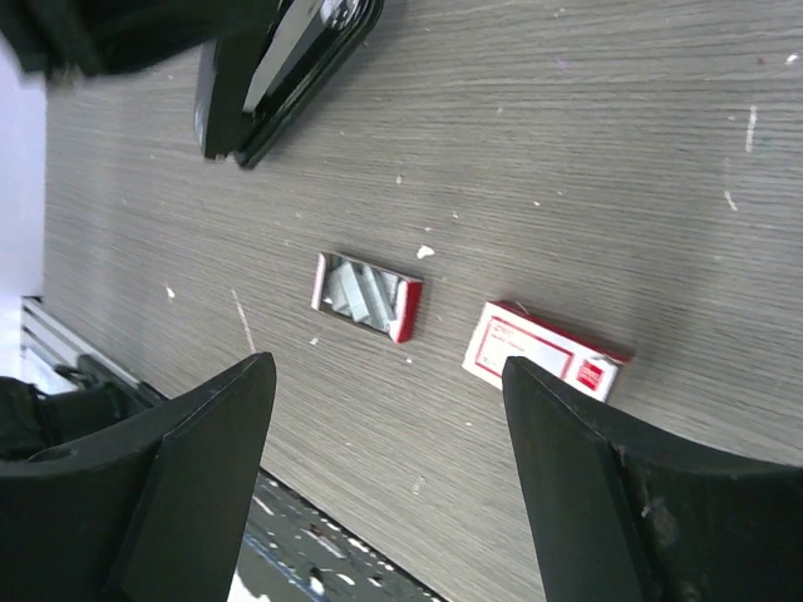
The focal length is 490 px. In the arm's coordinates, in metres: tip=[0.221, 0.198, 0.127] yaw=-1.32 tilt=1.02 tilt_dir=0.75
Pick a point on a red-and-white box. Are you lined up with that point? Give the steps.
Red-and-white box: at (506, 332)
Going straight down, the gripper lands at: (523, 340)
Offset right in the picture ≈ -0.008 m
Offset up in the picture ≈ 0.003 m
Picture right, in the arm's axes = (cos(yaw), sin(yaw)) = (cos(-1.32), sin(-1.32)) = (0.248, -0.969)
Picture up, in the arm's axes = (-sin(yaw), cos(yaw)) = (0.969, 0.248)
Move = offset right × picture right + offset up × picture up = -0.008 × (0.248, -0.969) + 0.003 × (0.969, 0.248) = (0.001, 0.008) m
New position = tip + move = (0.221, 0.198) + (0.001, 0.008) = (0.222, 0.206) m
Distance to move = √(0.001² + 0.008²) = 0.008 m
Lined up (within 0.02 m)? 0.008 < 0.02, so yes
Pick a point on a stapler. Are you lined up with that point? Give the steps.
Stapler: at (271, 50)
Going straight down, the gripper lands at: (523, 340)
Offset right in the picture ≈ -0.125 m
Offset up in the picture ≈ 0.154 m
Picture right, in the arm's axes = (cos(yaw), sin(yaw)) = (cos(-1.32), sin(-1.32)) = (0.248, -0.969)
Picture up, in the arm's axes = (-sin(yaw), cos(yaw)) = (0.969, 0.248)
Move = offset right × picture right + offset up × picture up = -0.125 × (0.248, -0.969) + 0.154 × (0.969, 0.248) = (0.118, 0.159) m
New position = tip + move = (0.221, 0.198) + (0.118, 0.159) = (0.339, 0.357) m
Distance to move = √(0.118² + 0.159²) = 0.198 m
Lined up (within 0.02 m)? 0.198 ≥ 0.02, so no
